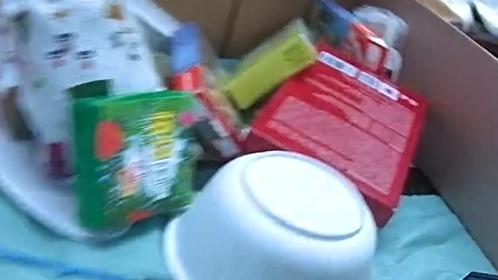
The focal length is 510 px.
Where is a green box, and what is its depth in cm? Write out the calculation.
Position in the image: (134, 160)
Opposite edges: (131, 92), (136, 223)
Apparent span = √((136 - 131)² + (223 - 92)²) = 131 px
Actual span ≈ 6.5 cm
Depth = focal length · actual span / apparent span = 510 · 6.5 / 131 = 25.3 cm
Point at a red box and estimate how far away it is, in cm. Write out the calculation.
Position in the image: (342, 126)
Opposite edges: (275, 90), (410, 167)
Apparent span = √((410 - 275)² + (167 - 90)²) = 155 px
Actual span ≈ 10.2 cm
Depth = focal length · actual span / apparent span = 510 · 10.2 / 155 = 33.6 cm
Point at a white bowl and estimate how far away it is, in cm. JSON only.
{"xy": [274, 248], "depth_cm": 21.8}
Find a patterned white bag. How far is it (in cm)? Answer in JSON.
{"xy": [76, 37], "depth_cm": 24.5}
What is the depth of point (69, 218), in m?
0.25
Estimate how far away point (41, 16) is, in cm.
24.4
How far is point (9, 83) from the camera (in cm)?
27.9
